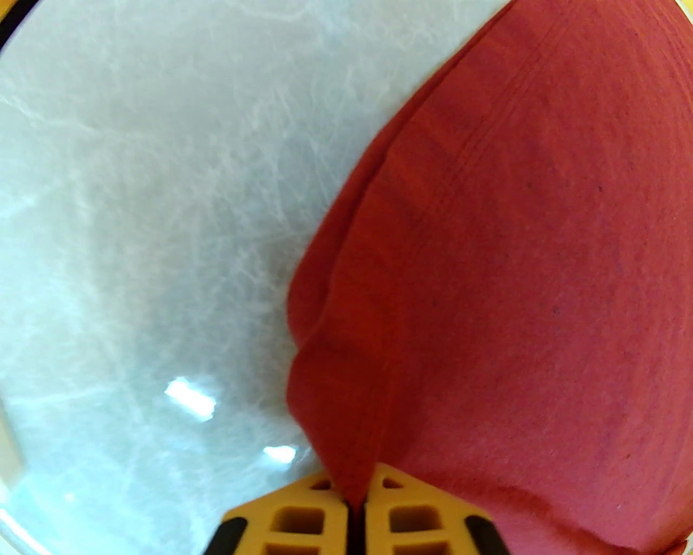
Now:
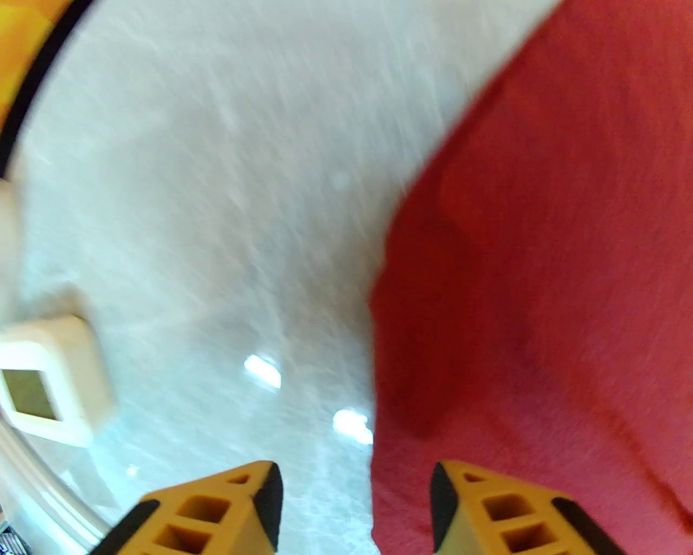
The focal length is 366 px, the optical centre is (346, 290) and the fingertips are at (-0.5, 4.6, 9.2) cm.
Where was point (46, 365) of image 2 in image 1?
out of view
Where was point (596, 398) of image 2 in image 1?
[488, 479]
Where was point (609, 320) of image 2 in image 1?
[497, 405]
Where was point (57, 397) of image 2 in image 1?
out of view
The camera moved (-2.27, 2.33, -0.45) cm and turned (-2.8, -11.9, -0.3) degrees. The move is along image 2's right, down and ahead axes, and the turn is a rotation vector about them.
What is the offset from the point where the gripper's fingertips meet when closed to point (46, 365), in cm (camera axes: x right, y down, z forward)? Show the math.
Same point in image 1: out of view, so can't triangulate
Estimated depth: about 10.2 cm
Right of the camera: about -12.1 cm
Down from the camera: about 3.0 cm
From the fingertips = (right, down, depth) - fingertips = (-12.1, 3.0, 10.2) - (-0.5, 4.6, 9.2) = (-11.6, -1.6, 1.0) cm
Would closing now pinch that exact spot? no
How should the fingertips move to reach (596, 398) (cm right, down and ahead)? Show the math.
Same point in image 1: (488, 479)
Lens distortion: too large to triangulate
Estimated depth: about 11.1 cm
Right of the camera: about 9.8 cm
Down from the camera: about 4.2 cm
From the fingertips = (right, down, depth) - fingertips = (9.8, 4.2, 11.1) - (-0.5, 4.6, 9.2) = (10.3, -0.4, 1.9) cm
Would closing now pinch that exact spot? no
